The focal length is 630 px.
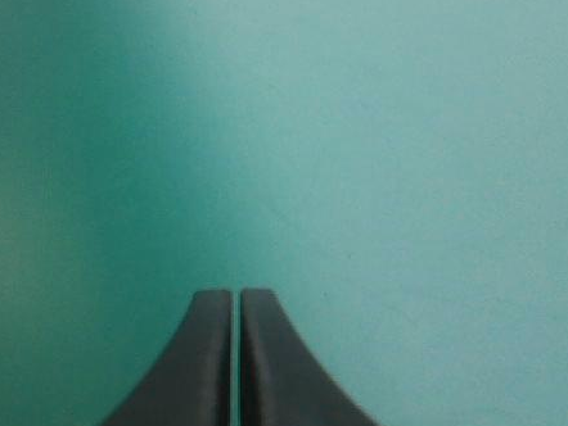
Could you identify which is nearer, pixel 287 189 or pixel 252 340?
pixel 252 340

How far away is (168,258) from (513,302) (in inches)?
5.42

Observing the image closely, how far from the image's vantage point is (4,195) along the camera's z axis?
29.7 cm

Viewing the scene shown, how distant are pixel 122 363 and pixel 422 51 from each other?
193 mm

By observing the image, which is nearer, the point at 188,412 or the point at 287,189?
the point at 188,412

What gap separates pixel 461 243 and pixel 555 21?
0.118 m

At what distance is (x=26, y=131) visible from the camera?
1.021 ft

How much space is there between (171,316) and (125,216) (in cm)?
5.3

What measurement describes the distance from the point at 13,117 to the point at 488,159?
0.230 metres

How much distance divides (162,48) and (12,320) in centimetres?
15.1

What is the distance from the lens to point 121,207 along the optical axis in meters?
0.287

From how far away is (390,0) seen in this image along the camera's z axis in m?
0.314

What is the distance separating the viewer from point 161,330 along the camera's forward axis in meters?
0.262

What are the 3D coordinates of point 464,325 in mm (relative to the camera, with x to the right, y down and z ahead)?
(67, 42, 249)

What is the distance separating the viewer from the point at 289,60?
0.307 meters

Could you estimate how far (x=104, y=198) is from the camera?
290 millimetres

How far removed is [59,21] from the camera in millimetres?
338

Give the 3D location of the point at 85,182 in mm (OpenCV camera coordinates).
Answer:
(-94, -14, 295)

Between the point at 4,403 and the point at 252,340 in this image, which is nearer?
the point at 252,340

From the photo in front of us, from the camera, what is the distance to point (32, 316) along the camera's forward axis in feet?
0.891

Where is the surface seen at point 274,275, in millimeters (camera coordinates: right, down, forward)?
(-4, 26, 266)
